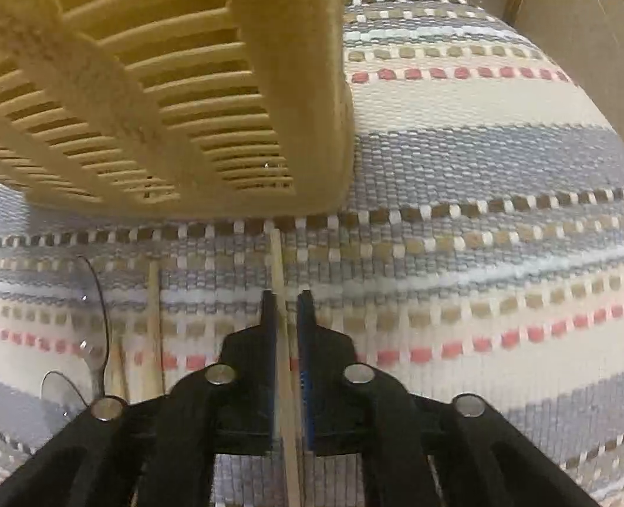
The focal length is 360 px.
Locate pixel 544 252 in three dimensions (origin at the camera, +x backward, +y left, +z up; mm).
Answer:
(-133, -101, -2)

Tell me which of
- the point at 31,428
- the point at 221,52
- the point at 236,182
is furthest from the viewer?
the point at 31,428

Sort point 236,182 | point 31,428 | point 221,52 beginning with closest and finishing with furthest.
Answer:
point 221,52 < point 236,182 < point 31,428

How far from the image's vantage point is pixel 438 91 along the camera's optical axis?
0.493 feet

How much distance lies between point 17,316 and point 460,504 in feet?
0.710

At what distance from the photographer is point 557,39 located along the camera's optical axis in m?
0.586

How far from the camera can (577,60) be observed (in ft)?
1.672

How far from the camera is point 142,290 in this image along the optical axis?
147 mm

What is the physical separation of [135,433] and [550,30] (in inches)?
40.07

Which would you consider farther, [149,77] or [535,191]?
[535,191]

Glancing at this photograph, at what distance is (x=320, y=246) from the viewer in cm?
14.4

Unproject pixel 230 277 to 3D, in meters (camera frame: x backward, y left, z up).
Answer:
(-0.145, 0.033, -0.010)

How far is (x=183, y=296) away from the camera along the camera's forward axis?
0.145m

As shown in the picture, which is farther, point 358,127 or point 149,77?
point 358,127

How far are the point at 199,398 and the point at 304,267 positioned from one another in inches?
3.09

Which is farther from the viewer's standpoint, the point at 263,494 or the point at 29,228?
the point at 29,228

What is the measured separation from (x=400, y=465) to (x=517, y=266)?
10.9 centimetres

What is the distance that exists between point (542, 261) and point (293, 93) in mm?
127

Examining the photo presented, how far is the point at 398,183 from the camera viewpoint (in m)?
0.145

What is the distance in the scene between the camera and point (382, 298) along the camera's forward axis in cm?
13.8

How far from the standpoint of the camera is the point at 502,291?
133 millimetres

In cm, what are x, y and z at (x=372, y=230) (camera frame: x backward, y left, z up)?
(-14.3, -2.4, 0.9)

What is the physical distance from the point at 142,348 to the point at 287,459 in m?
0.077
